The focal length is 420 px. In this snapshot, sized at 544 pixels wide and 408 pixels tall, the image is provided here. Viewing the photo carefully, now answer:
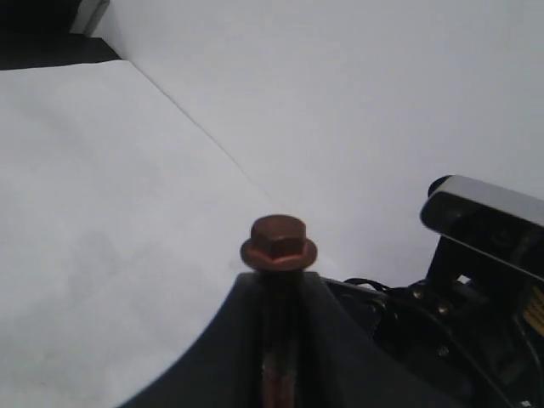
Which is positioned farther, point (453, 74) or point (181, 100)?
point (181, 100)

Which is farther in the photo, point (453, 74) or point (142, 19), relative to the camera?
point (142, 19)

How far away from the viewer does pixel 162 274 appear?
1.620ft

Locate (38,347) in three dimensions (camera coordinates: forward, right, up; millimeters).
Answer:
(358, -197, -136)

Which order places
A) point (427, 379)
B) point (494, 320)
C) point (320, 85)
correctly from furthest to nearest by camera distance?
point (320, 85) > point (494, 320) > point (427, 379)

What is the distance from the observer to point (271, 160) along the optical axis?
0.724 meters

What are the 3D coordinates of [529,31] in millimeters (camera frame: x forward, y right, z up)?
(522, 316, 190)

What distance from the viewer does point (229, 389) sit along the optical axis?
0.065m

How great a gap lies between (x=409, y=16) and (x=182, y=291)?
461 millimetres

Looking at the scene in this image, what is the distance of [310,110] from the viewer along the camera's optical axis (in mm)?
665

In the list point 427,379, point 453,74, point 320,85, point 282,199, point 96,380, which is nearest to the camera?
point 427,379

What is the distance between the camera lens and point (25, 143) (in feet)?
1.586

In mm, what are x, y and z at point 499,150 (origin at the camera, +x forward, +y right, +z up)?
(584, 313, 48)

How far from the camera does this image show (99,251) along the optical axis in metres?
0.456

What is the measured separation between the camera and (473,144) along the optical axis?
0.592 m

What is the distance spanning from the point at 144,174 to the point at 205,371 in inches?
21.26

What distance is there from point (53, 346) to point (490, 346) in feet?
1.119

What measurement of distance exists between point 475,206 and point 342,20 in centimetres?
46.2

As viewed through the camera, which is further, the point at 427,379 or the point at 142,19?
the point at 142,19

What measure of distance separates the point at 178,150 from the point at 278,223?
0.591m

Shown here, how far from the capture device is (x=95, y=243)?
46.0cm

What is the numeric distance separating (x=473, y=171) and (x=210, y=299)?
409 mm

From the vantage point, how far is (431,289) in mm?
229
